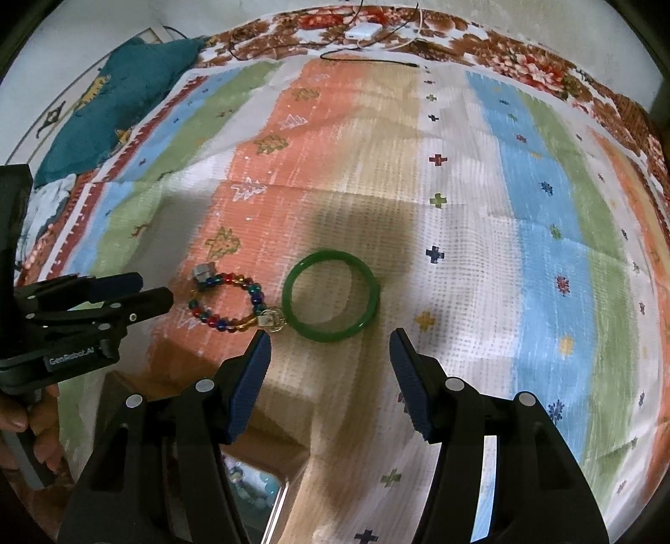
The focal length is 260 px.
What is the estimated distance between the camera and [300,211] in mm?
231

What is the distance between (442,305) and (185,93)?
0.680 m

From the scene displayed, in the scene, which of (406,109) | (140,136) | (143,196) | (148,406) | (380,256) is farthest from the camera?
(140,136)

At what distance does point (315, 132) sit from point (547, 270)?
0.292 m

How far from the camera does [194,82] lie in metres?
0.451

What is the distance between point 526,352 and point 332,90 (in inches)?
16.40

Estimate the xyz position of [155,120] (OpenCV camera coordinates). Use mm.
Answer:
(-395, -341, 392)

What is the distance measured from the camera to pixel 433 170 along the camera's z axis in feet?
0.775

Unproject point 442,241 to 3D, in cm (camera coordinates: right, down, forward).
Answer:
(9.2, -2.8, 20.3)

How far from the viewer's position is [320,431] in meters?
0.154

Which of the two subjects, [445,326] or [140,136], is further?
[140,136]

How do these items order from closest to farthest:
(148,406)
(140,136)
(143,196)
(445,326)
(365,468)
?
(148,406), (365,468), (445,326), (143,196), (140,136)

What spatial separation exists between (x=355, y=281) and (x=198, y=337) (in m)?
0.139

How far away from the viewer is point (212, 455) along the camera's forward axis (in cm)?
4.7

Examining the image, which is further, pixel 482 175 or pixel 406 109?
pixel 406 109

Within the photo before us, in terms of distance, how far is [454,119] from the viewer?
0.276 m

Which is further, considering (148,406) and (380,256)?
(380,256)

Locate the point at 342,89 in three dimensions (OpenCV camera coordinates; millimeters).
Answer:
(13, -287, 324)

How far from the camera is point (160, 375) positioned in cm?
17.7

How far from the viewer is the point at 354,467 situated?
0.138 metres

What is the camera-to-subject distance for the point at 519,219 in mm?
200

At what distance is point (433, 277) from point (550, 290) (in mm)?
120

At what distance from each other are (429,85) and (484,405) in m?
0.452
